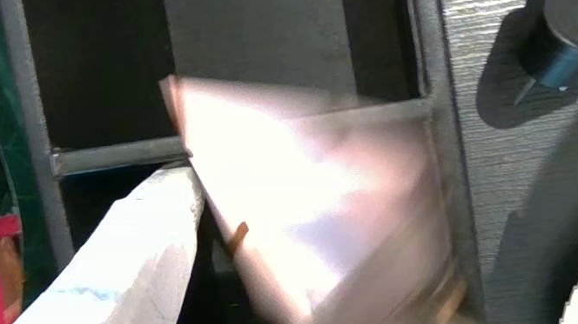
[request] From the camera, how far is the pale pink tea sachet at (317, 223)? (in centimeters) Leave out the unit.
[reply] 12.1
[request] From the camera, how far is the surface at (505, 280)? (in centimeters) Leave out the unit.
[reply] 18.3
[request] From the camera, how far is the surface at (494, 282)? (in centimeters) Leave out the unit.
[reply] 18.4
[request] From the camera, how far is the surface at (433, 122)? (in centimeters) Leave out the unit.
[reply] 11.8
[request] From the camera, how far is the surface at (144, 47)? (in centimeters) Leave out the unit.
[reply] 17.1
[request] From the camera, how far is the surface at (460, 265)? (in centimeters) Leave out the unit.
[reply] 12.6
